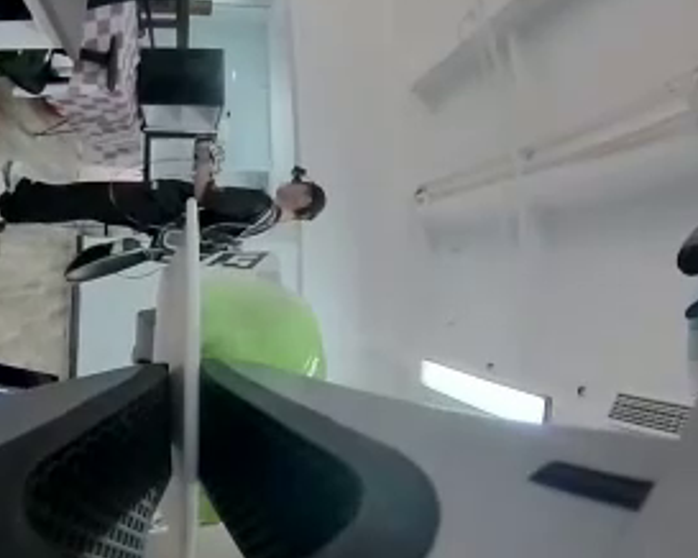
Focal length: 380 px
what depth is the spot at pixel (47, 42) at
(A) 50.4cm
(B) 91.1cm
A

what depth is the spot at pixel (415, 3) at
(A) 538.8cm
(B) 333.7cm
B

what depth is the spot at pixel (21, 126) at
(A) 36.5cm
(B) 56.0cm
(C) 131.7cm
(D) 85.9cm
C

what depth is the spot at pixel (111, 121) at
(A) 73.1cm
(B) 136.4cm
B

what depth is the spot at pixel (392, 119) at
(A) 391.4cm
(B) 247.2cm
A

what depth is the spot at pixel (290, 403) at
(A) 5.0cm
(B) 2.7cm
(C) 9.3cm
C

